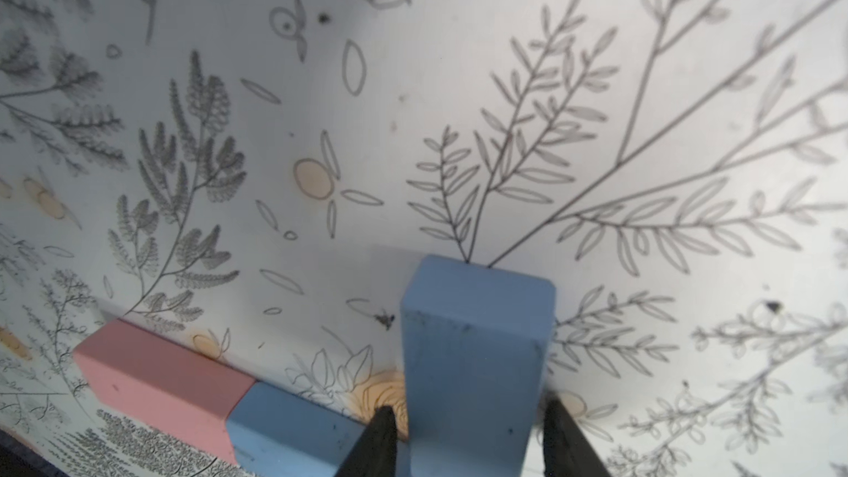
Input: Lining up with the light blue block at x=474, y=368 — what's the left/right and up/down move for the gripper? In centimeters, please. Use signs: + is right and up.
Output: 0.2, 2.8
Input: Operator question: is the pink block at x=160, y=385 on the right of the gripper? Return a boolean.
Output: false
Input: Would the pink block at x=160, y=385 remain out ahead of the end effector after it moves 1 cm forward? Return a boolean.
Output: true
